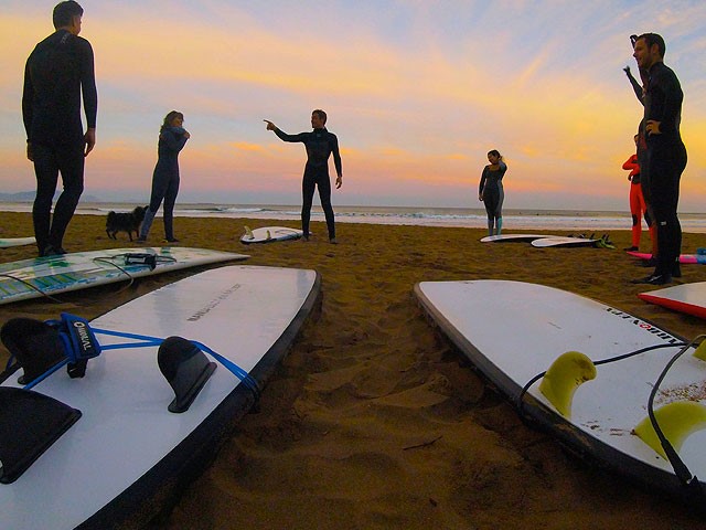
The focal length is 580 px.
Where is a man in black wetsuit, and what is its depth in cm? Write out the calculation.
Pixel: (662, 152)
Endpoints: (655, 33), (669, 281)
Apparent size = sqrt((669 - 655)^2 + (281 - 33)^2) = 248 px
Physical size: about 195.8 cm
Distance from the camera = focal length * physical size / apparent size = 580 * 195.8 / 248 = 457.9 cm
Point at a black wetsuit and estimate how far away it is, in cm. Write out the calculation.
Pixel: (57, 127)
Endpoints: (53, 246), (62, 30)
Apparent size = sqrt((62 - 53)^2 + (246 - 30)^2) = 216 px
Physical size: about 172.4 cm
Distance from the camera = focal length * physical size / apparent size = 580 * 172.4 / 216 = 462.9 cm
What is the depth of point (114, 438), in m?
2.26
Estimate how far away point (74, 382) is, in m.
2.48
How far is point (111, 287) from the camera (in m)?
4.23
